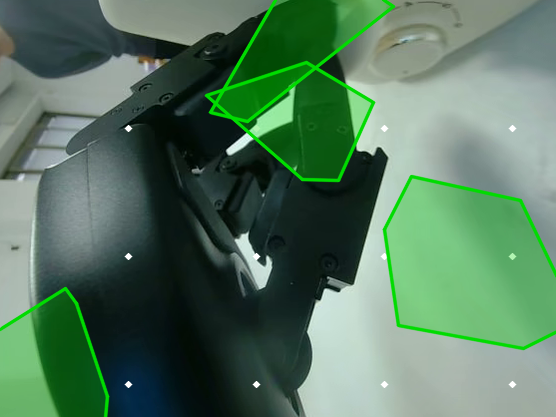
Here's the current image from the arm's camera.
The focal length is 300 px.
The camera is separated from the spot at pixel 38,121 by 3.28 meters.
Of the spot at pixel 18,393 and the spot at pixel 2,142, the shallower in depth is the spot at pixel 18,393.
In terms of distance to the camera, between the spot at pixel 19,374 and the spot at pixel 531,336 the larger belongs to the spot at pixel 19,374.
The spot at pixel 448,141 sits 0.13 meters from the camera.
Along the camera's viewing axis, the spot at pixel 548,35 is 0.09 meters out.
